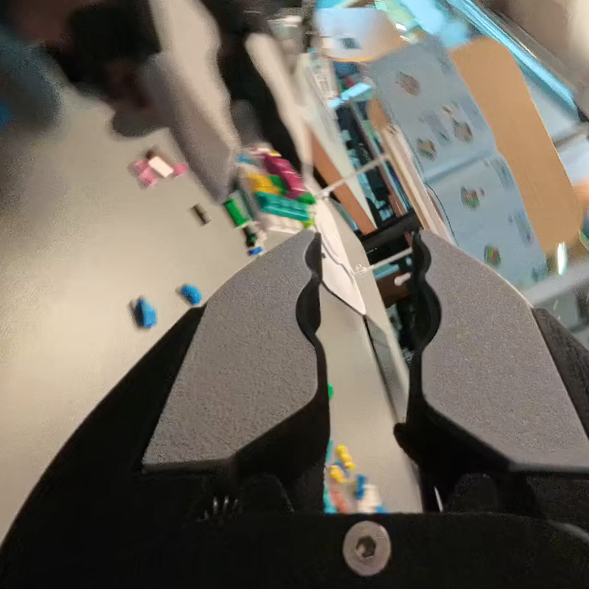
Question: whats closer to the camera the surface at (90, 116) or the surface at (582, 64)
Answer: surface at (90, 116)

Question: does the surface at (228, 230) sit closer to the lens than the surface at (316, 100) does
Yes or no?
Answer: yes

Question: Can you tell how far the surface at (206, 226) is from the camera? In cm, please.
Answer: 33.6

Question: Give me the direct distance from the surface at (582, 64) to the surface at (206, 226). In cm, please.
Answer: 87.3

Question: Please report the distance between the lens and the surface at (346, 481). In cm, please.
Answer: 34.7

Question: Can you tell how far the surface at (447, 311) is from the camera? In cm, please.
Answer: 8.7

